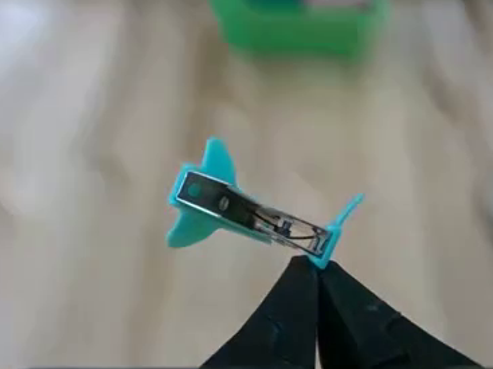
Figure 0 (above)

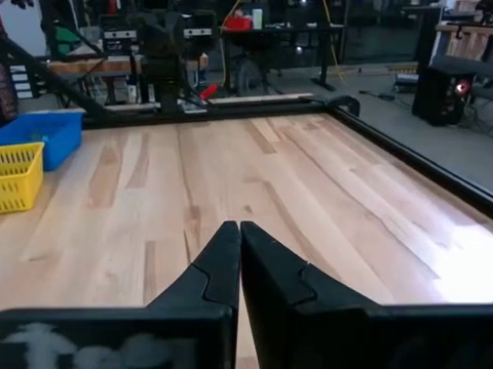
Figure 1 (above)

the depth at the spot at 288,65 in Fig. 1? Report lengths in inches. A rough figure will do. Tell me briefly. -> 168 inches, roughly.
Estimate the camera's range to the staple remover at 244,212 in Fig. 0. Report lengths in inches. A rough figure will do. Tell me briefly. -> 4 inches or so.
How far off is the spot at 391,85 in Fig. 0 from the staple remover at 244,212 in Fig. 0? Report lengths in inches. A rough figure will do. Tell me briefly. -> approx 14 inches
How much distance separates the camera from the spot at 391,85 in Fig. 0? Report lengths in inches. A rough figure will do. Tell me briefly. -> 16 inches or so.
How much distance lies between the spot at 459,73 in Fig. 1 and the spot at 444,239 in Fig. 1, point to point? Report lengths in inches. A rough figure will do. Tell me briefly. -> 133 inches or so.
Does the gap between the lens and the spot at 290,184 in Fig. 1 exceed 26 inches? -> Nope
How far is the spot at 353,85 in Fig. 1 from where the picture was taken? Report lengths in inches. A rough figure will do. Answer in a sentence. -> The camera is 178 inches from the spot at 353,85 in Fig. 1.
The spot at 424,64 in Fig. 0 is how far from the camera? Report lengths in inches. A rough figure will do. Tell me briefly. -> Around 17 inches.
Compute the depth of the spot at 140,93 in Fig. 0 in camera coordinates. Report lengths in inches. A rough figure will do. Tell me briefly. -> About 17 inches.
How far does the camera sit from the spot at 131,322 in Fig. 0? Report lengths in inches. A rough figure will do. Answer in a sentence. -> It's roughly 11 inches from the lens.
